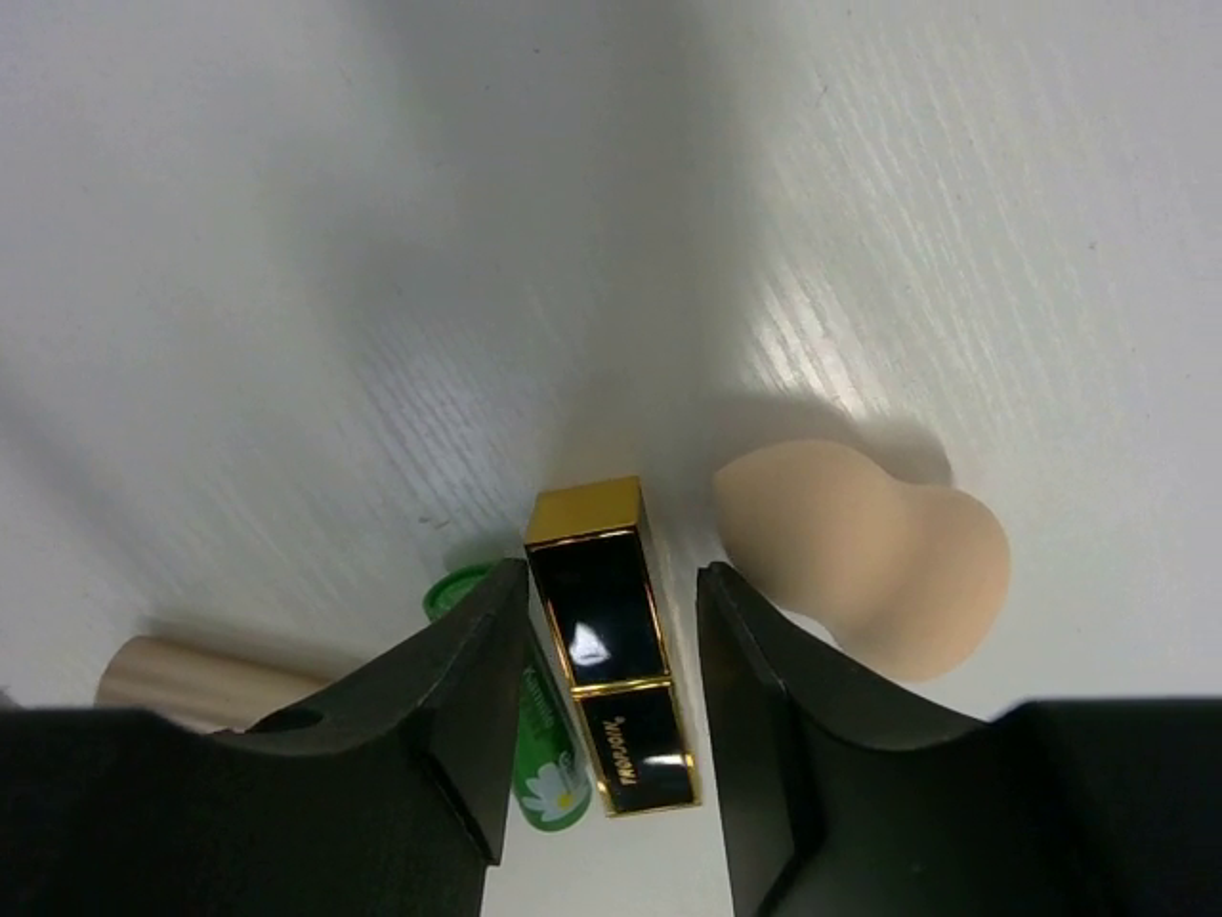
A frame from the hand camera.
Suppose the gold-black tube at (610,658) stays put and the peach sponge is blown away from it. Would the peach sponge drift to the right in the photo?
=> yes
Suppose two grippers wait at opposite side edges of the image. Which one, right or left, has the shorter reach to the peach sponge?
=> right
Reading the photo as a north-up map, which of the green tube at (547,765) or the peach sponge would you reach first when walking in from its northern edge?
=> the peach sponge
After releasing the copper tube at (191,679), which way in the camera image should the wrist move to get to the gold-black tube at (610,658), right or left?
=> right
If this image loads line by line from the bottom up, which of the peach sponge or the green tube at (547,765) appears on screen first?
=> the green tube
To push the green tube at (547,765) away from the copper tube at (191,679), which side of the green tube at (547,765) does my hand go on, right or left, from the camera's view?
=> left
